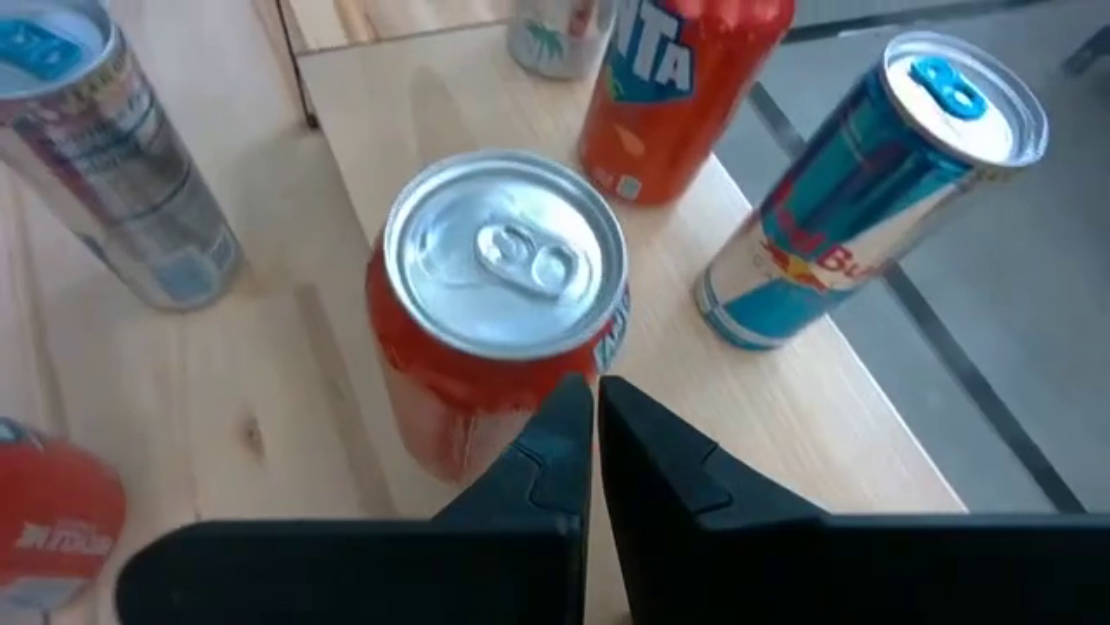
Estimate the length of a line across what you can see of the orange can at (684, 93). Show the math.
Real size ~ 6.0 cm
Edge pixels: (600, 69), (734, 108)
Size in the image = sqrt((734 - 600)**2 + (108 - 69)**2) = 140 px
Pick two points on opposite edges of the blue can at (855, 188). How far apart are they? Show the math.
Real size ~ 4.9 cm
Edge pixels: (816, 133), (903, 253)
Size in the image = sqrt((903 - 816)**2 + (253 - 133)**2) = 148 px
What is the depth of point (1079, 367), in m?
1.454
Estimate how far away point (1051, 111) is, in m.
1.955
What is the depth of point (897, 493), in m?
0.248
